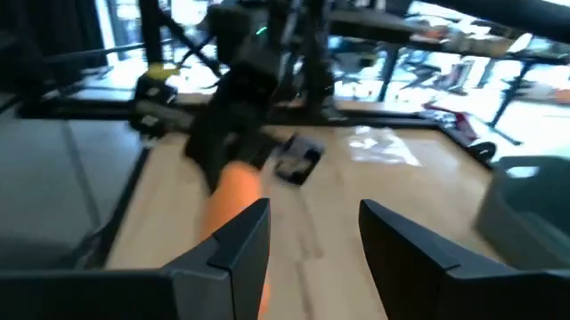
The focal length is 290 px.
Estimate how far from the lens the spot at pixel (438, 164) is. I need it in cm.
64.3 centimeters
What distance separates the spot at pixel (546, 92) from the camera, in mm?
3313 millimeters
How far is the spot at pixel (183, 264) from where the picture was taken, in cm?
6.0 centimeters
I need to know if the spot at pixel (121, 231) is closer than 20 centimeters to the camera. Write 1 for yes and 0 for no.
0
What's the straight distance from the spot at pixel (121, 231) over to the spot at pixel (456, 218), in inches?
20.9 inches
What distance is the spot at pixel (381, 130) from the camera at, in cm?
75.3 centimeters
